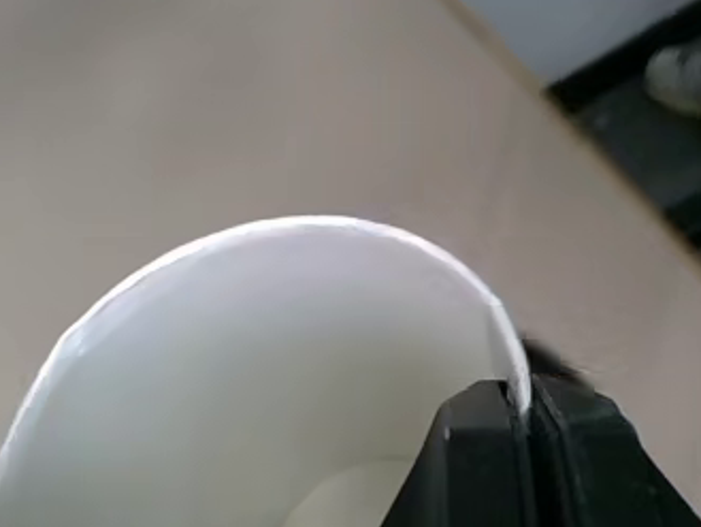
**Question:** distance the spot at (252, 278) and the spot at (43, 496)
Use cm. Number only.
**Answer:** 3.6

**Question:** Quick one: depth of the spot at (252, 278)? Use cm. Number only.
**Answer:** 10.6

**Question:** Okay, how far behind the spot at (116, 299) does the spot at (529, 107) sit? Use cm. Number only.
**Answer:** 23.2

**Question:** please estimate depth for the spot at (139, 318)
Use cm. Number only.
**Answer:** 10.6

